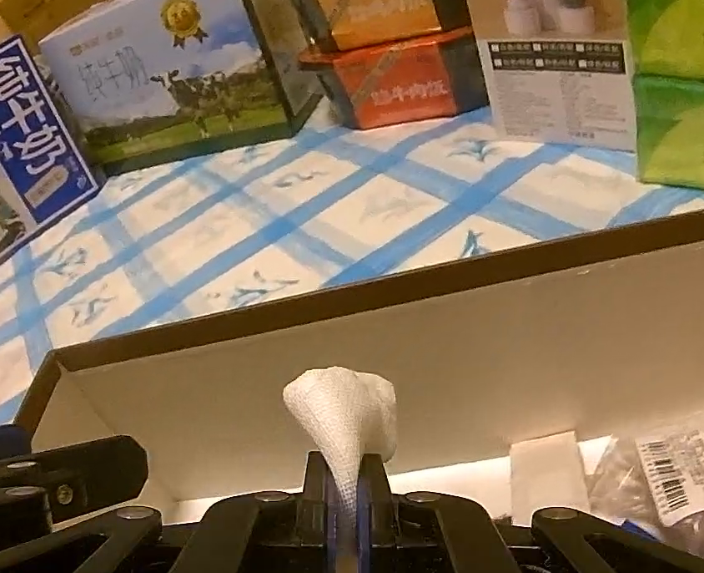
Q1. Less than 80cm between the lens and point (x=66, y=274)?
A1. Yes

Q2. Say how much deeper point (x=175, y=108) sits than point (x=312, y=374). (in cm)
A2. 50.9cm

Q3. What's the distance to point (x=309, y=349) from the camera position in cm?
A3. 23.2cm

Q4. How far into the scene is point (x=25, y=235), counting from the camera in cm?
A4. 66.8cm

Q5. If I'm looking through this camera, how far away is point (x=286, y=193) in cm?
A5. 54.4cm

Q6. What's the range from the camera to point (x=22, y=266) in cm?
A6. 62.6cm

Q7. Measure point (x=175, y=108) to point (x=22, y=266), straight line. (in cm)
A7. 24.4cm

